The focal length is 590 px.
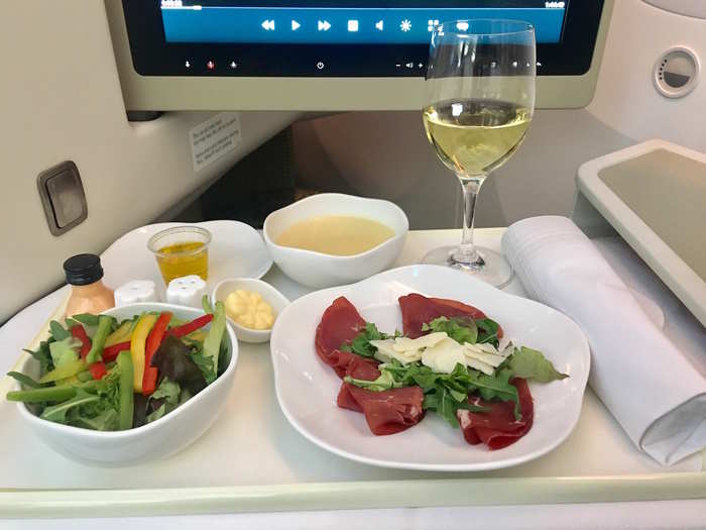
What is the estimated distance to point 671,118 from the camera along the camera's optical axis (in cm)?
88

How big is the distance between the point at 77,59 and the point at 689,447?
620mm

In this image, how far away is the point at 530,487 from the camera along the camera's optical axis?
1.24 ft

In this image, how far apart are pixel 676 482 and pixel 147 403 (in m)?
0.35

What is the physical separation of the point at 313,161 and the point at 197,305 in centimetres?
80

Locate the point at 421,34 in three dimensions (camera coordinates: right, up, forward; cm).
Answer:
(7, 25, 64)

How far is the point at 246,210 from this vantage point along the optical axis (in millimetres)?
1158

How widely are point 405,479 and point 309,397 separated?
0.09 m

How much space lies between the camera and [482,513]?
383 millimetres

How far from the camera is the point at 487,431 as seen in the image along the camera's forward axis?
0.39m

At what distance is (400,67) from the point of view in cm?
65

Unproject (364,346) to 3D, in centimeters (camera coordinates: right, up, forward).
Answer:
(1, -6, 47)

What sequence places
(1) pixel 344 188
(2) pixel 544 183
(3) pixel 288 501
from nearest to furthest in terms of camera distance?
(3) pixel 288 501
(2) pixel 544 183
(1) pixel 344 188

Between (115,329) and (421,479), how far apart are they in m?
0.25

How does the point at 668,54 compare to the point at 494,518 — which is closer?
the point at 494,518

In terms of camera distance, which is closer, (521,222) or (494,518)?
(494,518)

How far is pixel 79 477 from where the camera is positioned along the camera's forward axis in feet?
1.29

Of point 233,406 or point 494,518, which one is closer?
point 494,518

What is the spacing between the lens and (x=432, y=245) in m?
0.67

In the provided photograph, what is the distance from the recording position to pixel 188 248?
610 mm

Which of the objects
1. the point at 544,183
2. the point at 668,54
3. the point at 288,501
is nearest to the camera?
the point at 288,501

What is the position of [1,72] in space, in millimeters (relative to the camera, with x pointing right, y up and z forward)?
(-298, 163, 504)

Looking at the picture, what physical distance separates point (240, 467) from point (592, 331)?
0.28 m
